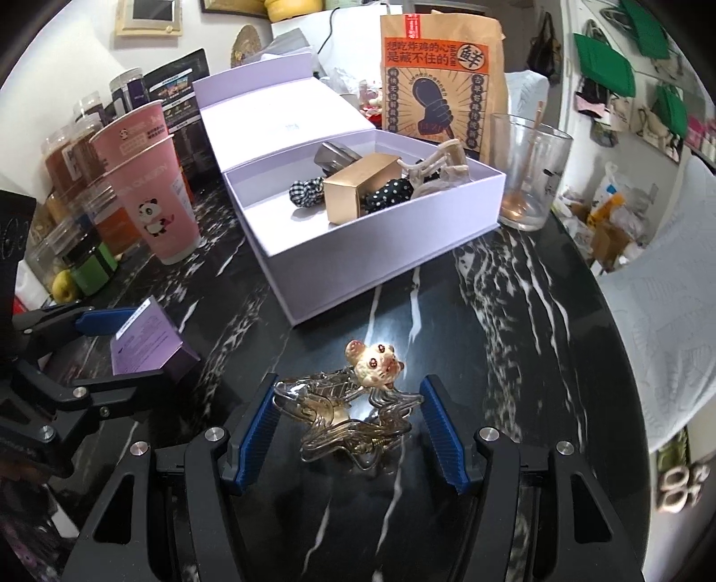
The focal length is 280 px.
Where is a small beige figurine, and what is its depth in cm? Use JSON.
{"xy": [376, 366], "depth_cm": 10.1}
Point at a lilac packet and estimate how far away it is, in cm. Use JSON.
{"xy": [147, 342], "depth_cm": 11.9}
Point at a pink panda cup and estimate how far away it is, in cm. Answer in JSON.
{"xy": [147, 185], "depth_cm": 18.9}
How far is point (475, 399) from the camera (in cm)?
13.7
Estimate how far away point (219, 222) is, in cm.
31.1
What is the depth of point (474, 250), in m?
0.222
